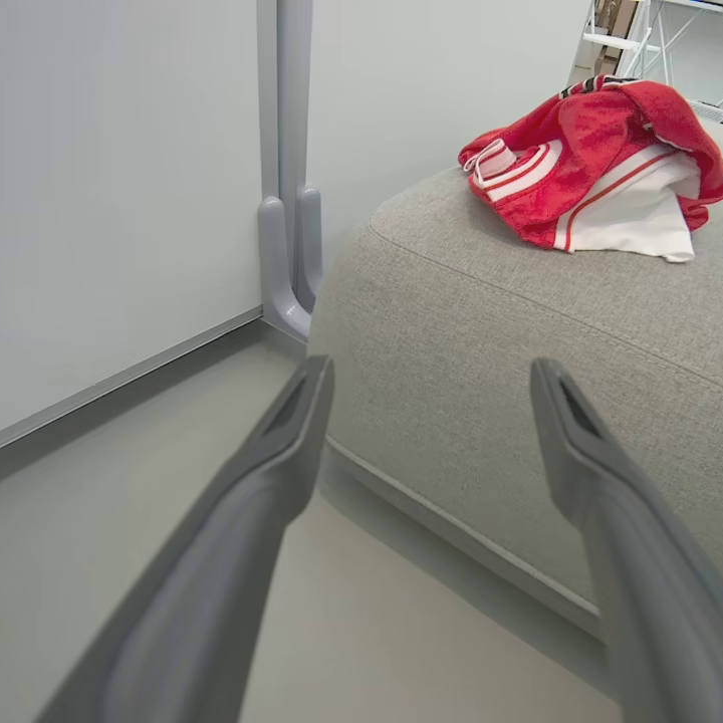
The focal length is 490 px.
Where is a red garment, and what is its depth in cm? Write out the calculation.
Position in the image: (615, 132)
Edge pixels: (590, 247), (599, 76)
Span in the image = √((599 - 590)² + (247 - 76)²) = 171 px
Real span ≈ 12.2 cm
Distance = focal length × real span / span in the image = 490 × 12.2 / 171 = 35.0 cm
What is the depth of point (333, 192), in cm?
73.8
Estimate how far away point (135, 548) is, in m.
0.479
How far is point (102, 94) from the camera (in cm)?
42.0
